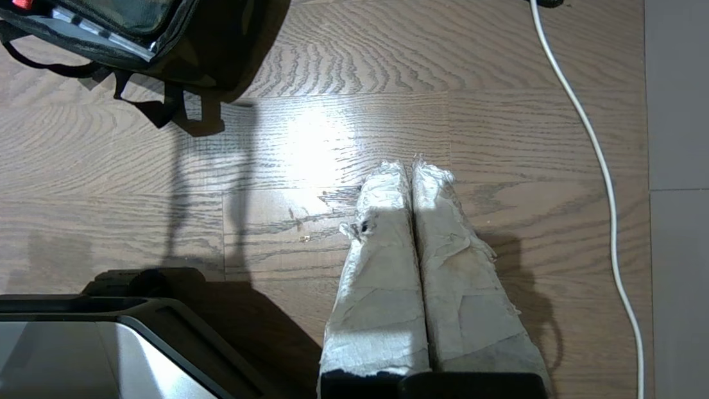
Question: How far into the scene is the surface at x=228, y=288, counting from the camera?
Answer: roughly 602 mm

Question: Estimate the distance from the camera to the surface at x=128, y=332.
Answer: roughly 341 mm

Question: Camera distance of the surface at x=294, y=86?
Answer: roughly 593 mm

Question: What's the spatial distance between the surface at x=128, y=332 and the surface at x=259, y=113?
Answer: roughly 349 mm

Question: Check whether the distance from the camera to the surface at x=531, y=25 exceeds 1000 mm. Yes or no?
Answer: no

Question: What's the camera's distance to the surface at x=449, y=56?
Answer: roughly 574 mm

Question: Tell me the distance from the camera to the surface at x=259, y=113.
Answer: roughly 598 mm

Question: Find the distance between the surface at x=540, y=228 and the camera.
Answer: roughly 564 mm

